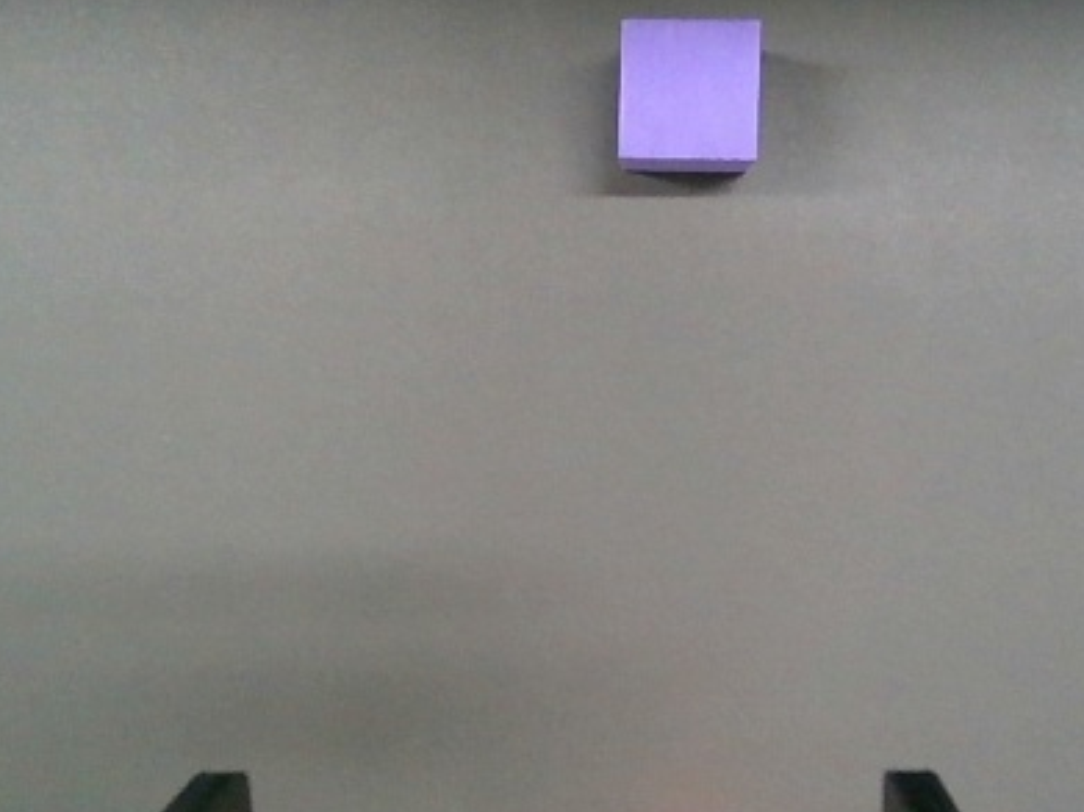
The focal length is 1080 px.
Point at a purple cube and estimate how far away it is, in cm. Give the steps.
Position in the image: (686, 115)
Endpoints: (690, 20), (690, 173)
Size in pixels = 173 − 20 = 153 px
Real size ≈ 6.6 cm
Depth = focal length × real size ÷ size in pixels = 1080 × 6.6 ÷ 153 = 46.6 cm
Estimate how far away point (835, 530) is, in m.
0.555
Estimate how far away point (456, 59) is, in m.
0.531
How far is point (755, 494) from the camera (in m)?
0.554
